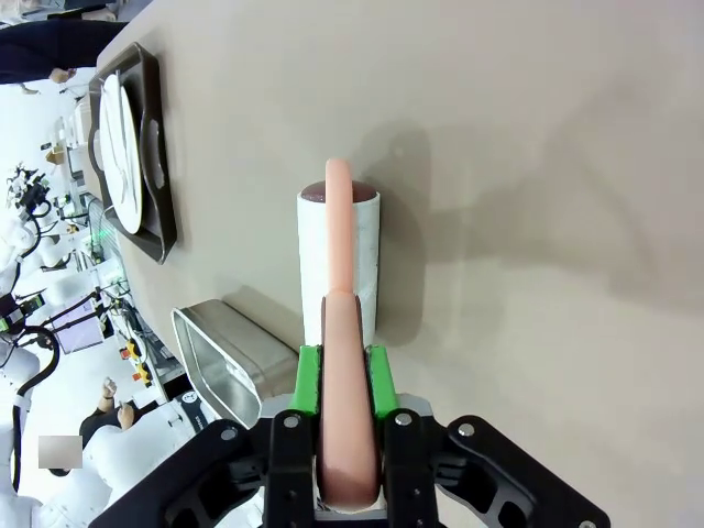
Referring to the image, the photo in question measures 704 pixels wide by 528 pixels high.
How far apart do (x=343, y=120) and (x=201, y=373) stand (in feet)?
1.21

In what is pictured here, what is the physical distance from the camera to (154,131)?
42.2 cm

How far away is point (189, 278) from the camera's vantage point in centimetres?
49.7

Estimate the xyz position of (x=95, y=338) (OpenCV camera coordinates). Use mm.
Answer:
(-1985, 514, 2589)

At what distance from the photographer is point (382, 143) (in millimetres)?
211

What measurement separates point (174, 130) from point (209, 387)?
309 millimetres

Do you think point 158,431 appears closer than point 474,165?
No

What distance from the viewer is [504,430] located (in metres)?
0.21

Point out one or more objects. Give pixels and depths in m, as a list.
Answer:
- lint roller (338, 265): 0.172 m
- table (528, 132): 0.154 m

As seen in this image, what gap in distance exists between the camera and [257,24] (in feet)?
0.82

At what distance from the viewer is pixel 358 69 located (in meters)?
0.20

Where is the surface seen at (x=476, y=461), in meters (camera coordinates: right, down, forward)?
(0.032, 0.050, 0.093)

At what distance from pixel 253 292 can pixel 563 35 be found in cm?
32.8

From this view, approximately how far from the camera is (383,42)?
7.37 inches

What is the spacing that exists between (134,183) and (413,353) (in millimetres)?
493

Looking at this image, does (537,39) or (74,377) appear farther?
(74,377)

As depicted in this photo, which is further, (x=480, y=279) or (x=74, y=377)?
(x=74, y=377)

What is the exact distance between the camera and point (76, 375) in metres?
3.29
